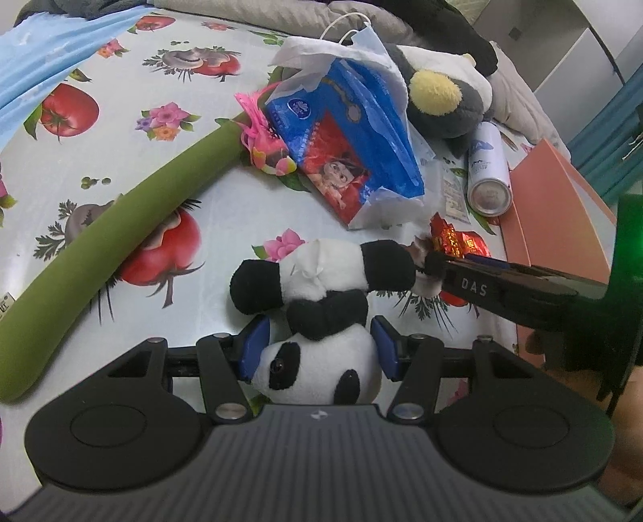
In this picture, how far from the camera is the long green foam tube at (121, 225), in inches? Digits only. 5.9
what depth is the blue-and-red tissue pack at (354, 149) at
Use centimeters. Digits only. 24.4
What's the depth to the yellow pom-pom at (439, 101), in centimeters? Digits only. 26.9
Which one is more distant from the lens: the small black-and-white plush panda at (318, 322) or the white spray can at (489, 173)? white spray can
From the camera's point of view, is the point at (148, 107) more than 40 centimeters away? no
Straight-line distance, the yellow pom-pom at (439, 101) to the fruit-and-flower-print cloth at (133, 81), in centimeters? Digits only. 32.9
